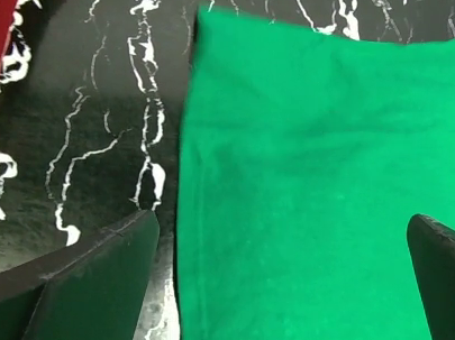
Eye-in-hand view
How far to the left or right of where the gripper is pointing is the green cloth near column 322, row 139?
right 30 mm
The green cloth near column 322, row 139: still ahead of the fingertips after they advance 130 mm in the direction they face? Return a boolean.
true
